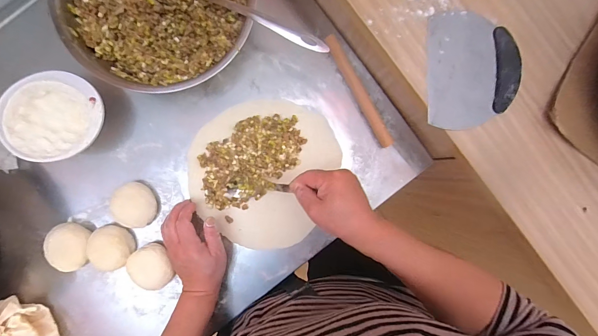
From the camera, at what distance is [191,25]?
45.5 centimetres

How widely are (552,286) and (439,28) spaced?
41.6 centimetres

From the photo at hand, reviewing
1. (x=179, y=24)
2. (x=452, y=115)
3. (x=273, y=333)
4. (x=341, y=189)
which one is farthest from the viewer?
(x=179, y=24)

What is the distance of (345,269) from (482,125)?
0.41 meters

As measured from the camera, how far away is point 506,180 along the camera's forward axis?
426 mm

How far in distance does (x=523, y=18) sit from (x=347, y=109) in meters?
0.27

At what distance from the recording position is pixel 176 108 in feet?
1.55

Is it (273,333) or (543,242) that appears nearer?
(273,333)

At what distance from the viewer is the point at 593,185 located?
43.2 cm

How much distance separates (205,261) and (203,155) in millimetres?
159

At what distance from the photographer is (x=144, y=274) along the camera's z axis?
439 mm

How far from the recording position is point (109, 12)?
0.41 m

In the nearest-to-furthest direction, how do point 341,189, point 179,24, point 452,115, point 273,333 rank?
point 273,333 < point 341,189 < point 452,115 < point 179,24

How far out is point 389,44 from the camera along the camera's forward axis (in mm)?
407

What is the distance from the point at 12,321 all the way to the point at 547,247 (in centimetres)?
77.0

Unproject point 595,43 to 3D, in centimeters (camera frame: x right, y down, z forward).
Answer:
(39.4, -16.5, 41.0)

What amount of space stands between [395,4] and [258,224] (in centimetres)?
37.2

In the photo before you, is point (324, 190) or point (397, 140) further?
point (397, 140)

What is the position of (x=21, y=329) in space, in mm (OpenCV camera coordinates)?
(-408, 237, 439)

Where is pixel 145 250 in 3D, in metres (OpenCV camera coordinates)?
(-0.229, 0.122, 0.449)

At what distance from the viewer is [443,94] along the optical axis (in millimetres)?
410

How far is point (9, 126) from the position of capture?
0.40 metres

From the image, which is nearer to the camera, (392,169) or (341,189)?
(341,189)
